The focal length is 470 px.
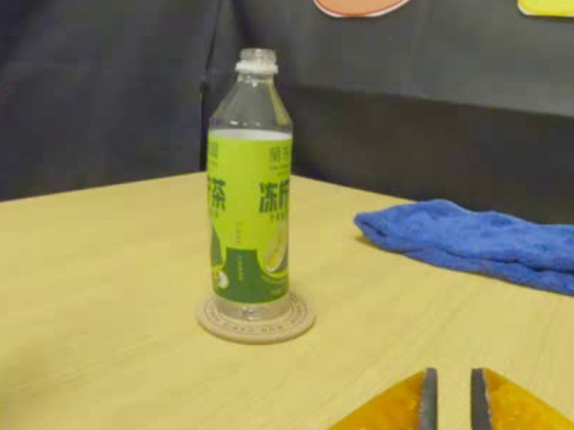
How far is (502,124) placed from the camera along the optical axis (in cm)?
61.0

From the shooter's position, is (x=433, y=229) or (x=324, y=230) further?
(x=324, y=230)

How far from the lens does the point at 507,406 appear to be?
0.359ft

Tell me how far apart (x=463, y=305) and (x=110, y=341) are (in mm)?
297

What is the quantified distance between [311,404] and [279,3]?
0.911 meters

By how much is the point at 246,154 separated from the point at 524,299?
0.948ft

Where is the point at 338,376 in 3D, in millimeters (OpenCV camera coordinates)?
(26, 117, 279)

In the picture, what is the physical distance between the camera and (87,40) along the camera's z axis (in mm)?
830

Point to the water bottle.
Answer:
[249,184]

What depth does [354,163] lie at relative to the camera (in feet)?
2.726

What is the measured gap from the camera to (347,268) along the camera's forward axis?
1.528 feet

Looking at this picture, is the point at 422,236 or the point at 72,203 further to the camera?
the point at 72,203

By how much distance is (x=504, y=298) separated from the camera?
383 millimetres

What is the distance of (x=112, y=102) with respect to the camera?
0.913 meters

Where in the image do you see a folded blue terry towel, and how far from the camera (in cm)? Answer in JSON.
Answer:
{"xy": [515, 249], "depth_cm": 44.2}

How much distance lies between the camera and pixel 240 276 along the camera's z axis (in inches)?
12.95

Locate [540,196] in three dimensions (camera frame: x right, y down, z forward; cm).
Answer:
(36.5, -2.7, 59.1)

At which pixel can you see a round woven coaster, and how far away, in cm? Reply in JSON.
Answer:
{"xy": [255, 318], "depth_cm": 34.2}

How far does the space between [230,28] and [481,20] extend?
2.006ft

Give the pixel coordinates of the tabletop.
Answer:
(84, 391)
